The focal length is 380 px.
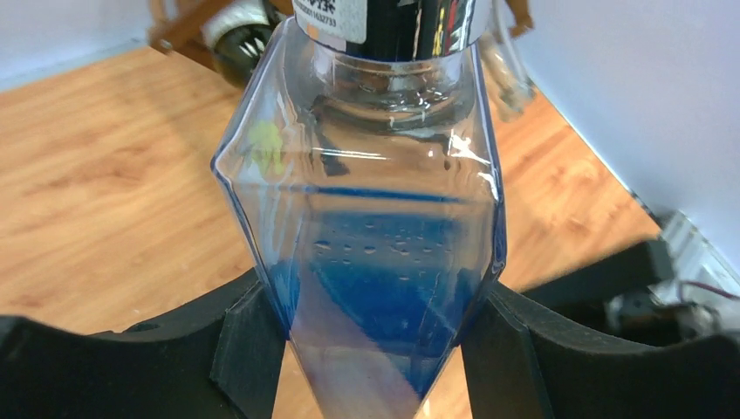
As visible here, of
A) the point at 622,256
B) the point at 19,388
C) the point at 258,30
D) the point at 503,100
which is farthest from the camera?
the point at 503,100

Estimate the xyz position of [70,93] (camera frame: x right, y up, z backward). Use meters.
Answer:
(-0.377, 0.147, -0.458)

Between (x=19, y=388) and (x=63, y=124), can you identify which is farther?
(x=63, y=124)

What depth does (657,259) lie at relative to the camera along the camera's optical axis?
0.16m

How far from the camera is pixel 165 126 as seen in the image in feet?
1.57

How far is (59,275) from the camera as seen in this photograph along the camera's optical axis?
15.35 inches

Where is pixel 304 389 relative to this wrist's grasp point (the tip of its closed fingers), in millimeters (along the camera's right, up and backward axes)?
(-80, -180, -273)

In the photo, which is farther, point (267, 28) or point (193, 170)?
point (193, 170)

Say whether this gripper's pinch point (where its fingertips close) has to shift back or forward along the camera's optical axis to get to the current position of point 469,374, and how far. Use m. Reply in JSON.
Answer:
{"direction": "back", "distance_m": 0.030}

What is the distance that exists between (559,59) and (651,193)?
1.065ft

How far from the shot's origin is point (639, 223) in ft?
2.25

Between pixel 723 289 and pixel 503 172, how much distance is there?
18.99 inches

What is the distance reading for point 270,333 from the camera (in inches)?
4.47

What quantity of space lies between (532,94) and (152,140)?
0.45 m

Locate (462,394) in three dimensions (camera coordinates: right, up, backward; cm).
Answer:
(10.9, -23.0, -47.4)

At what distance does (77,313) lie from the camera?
383 mm

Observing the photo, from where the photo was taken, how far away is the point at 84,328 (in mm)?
378

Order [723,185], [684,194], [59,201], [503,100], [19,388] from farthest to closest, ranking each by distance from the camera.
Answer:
[684,194] > [723,185] > [59,201] > [503,100] > [19,388]

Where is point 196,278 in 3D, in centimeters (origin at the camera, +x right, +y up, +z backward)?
(-20.6, -7.5, -42.9)

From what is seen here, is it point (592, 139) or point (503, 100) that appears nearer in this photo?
point (503, 100)

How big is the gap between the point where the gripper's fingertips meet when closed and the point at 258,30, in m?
0.30

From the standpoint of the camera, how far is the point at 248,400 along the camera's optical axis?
0.10 metres

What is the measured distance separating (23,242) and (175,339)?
0.47m

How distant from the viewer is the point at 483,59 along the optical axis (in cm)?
37.7

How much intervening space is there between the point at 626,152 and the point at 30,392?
0.89 metres

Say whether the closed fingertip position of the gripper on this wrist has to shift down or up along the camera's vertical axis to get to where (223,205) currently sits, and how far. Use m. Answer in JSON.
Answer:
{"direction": "up", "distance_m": 0.028}

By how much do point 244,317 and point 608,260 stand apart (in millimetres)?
167
